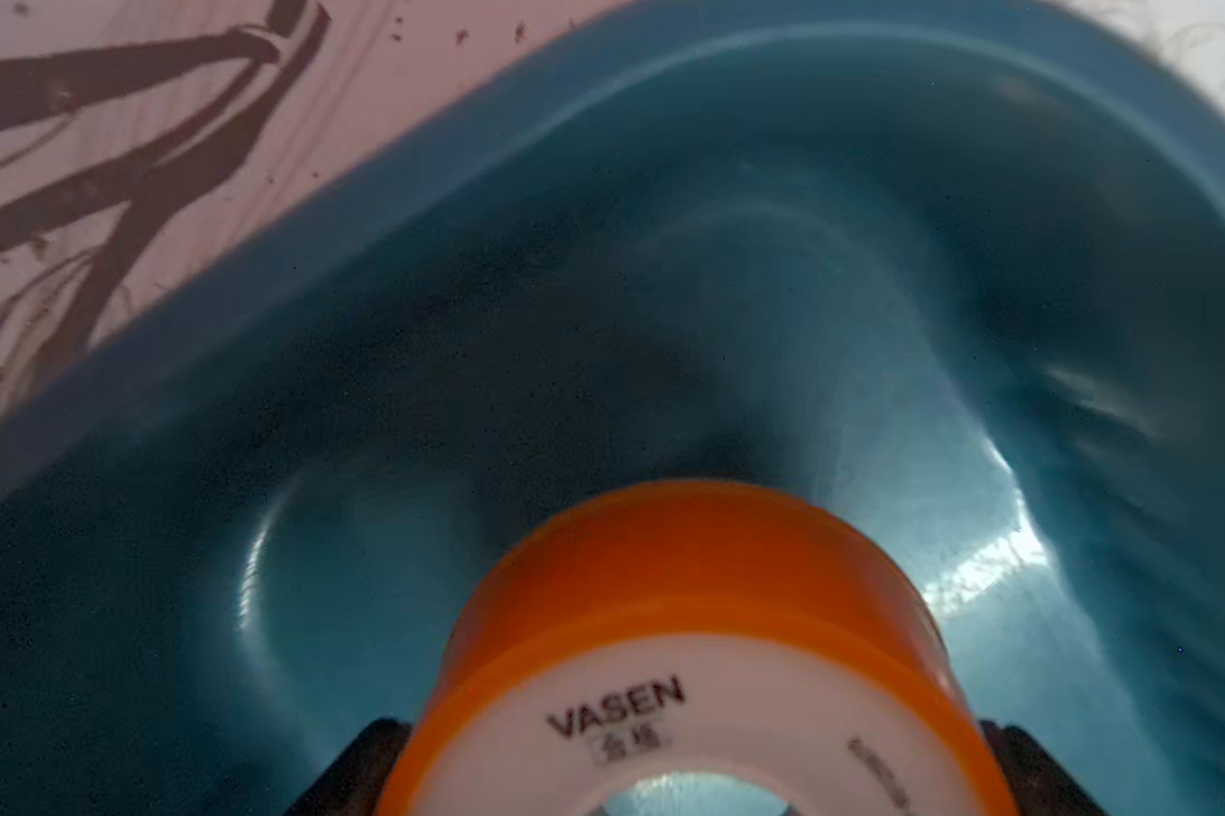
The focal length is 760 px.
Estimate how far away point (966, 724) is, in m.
0.07
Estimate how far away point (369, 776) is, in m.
0.08
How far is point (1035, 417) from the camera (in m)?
0.13
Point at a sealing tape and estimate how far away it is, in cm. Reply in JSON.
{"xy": [693, 630], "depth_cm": 6.7}
